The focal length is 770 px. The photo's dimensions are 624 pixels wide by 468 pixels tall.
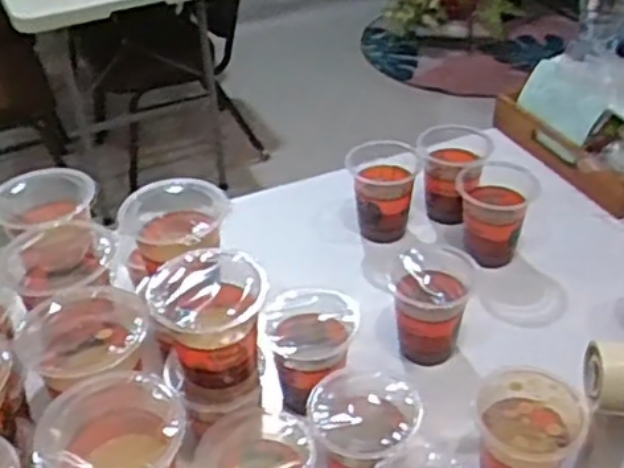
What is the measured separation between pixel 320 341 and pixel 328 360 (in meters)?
0.023

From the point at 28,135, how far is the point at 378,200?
5.446 feet

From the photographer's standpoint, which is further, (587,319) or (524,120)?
(524,120)

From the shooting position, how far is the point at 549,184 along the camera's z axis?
988 millimetres

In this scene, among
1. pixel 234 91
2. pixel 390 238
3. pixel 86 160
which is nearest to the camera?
pixel 390 238

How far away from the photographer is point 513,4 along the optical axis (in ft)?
8.967

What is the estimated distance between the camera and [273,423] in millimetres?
827

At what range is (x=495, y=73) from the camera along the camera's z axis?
2751 mm

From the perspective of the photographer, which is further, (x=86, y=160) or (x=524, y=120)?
(x=86, y=160)

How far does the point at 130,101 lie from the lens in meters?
2.382

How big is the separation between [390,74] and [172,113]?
0.907 metres

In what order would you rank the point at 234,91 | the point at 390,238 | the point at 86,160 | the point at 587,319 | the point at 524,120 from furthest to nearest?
the point at 234,91
the point at 86,160
the point at 524,120
the point at 390,238
the point at 587,319

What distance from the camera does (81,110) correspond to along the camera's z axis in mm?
2398

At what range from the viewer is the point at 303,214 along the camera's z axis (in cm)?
98.7

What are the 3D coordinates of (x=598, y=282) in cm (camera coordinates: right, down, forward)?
(32.2, 5.4, 85.6)

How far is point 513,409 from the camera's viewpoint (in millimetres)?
620

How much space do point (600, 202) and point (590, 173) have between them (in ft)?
0.133

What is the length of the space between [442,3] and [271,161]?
2.861 feet

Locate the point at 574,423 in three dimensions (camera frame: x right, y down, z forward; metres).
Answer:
(0.213, 0.154, 0.617)

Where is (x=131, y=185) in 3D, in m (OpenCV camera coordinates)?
(-0.572, -0.153, 2.459)

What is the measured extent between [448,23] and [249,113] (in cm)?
82.1

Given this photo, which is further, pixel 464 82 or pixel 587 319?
pixel 464 82

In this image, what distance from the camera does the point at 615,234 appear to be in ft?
2.988
